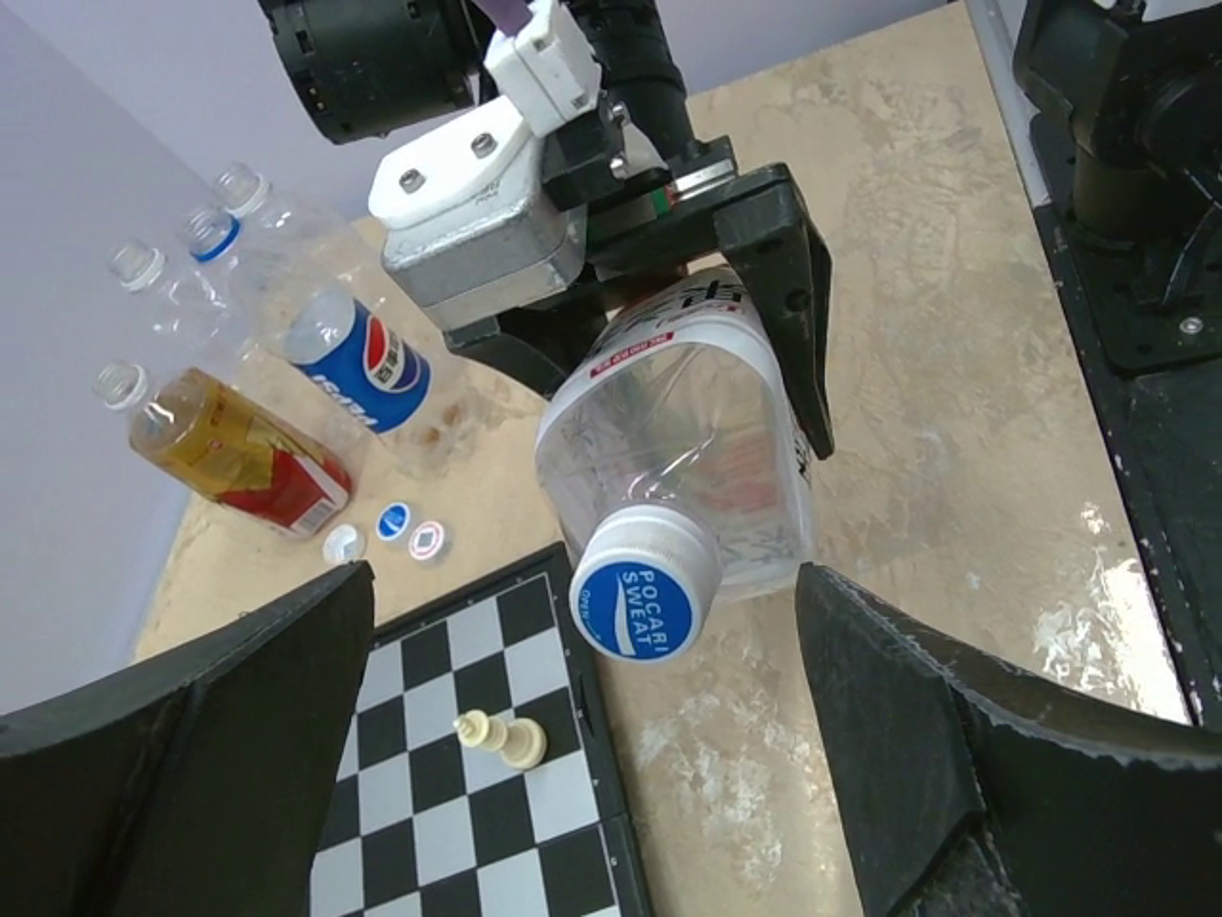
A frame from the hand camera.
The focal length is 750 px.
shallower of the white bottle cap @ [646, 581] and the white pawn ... the white bottle cap
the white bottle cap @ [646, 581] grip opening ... 1 inch
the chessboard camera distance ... 15 inches
